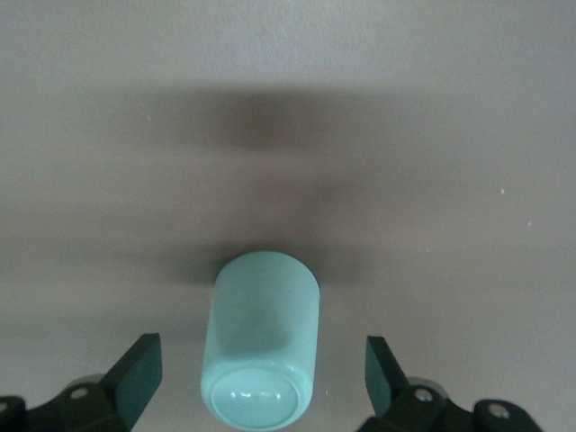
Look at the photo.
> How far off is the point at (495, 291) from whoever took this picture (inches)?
9.6 in, roughly.
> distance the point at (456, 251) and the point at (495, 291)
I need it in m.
About 0.047 m, straight-line.
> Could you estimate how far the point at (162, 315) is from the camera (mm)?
Depth: 251 mm.
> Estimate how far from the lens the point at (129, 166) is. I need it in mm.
The camera is 207 mm from the point at (129, 166).
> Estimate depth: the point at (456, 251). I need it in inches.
Looks like 9.1 in.
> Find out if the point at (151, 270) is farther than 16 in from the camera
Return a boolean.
False
